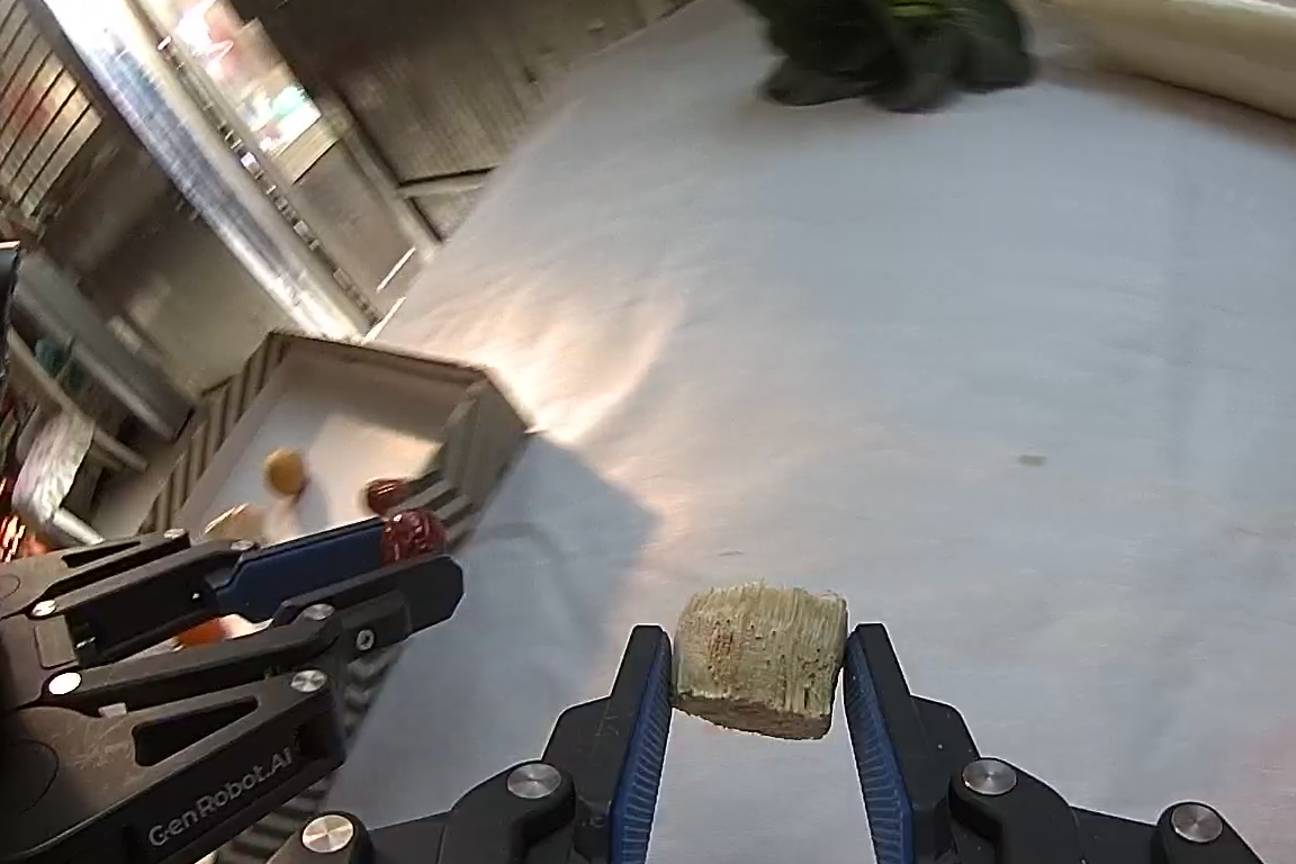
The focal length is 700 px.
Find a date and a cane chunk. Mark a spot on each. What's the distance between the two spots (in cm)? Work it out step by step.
Date: at (411, 536), depth ≈ 17.4 cm
Cane chunk: at (758, 662), depth ≈ 10.7 cm
Gap in the image plane ≈ 9.4 cm
Depth gap = 17.4 − 10.7 = 6.7 cm
Total distance = √(gap in the image plane² + depth gap²) = √(9.4² + 6.7²) = 11.5 cm
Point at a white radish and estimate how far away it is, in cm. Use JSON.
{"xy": [1268, 63], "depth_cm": 22.7}
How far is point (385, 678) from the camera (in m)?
0.227
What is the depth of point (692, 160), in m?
0.352
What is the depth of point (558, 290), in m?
0.321
